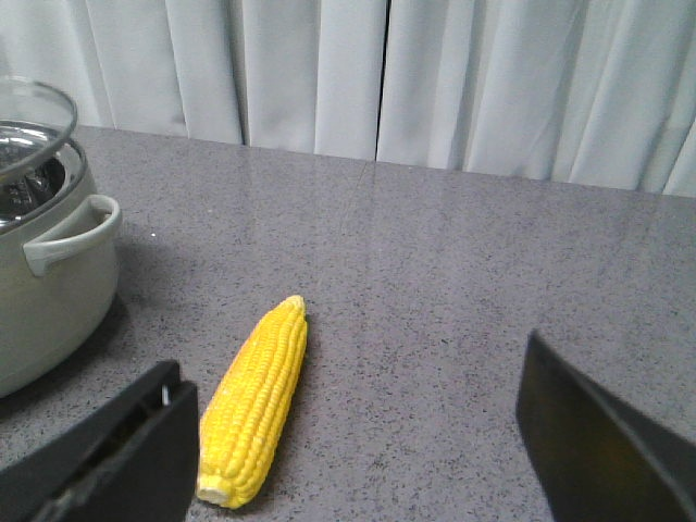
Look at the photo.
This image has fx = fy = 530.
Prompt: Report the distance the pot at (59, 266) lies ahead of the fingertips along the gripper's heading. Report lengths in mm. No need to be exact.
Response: 234

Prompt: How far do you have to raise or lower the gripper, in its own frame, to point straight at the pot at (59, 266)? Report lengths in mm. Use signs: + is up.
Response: -67

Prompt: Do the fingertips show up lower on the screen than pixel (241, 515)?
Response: no

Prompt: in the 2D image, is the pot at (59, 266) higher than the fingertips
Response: yes

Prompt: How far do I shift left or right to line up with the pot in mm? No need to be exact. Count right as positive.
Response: -195

